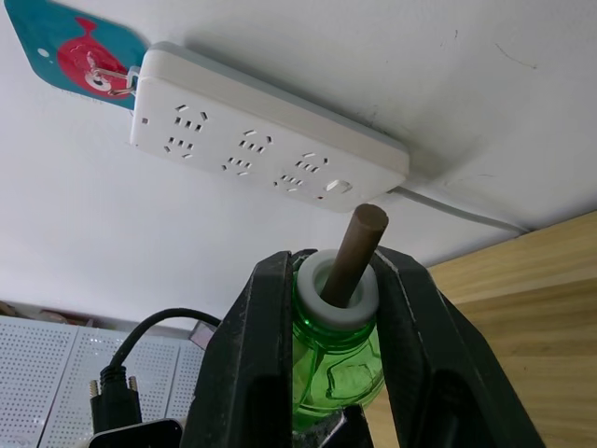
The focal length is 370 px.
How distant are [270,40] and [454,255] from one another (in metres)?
0.342

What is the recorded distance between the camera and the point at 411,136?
0.247 m

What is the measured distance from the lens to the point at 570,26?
0.169 m

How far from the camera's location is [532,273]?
0.335m

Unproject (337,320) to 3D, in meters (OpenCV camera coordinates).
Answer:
(0.008, 0.021, 0.079)

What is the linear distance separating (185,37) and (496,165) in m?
0.228

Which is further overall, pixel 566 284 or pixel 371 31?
pixel 566 284

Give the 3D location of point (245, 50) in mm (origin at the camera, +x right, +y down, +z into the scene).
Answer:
(-29, -94, 198)

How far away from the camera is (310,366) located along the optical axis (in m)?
0.088

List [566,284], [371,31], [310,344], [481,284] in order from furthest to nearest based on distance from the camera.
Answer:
[481,284], [566,284], [371,31], [310,344]

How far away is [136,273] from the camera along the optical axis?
63.3 cm

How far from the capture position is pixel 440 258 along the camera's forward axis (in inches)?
17.70

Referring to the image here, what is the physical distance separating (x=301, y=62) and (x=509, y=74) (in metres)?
0.113

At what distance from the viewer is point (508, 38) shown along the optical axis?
17.7 centimetres

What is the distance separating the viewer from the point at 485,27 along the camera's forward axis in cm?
17.3

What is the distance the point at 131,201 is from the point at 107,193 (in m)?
0.022

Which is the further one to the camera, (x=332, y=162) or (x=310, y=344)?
(x=332, y=162)

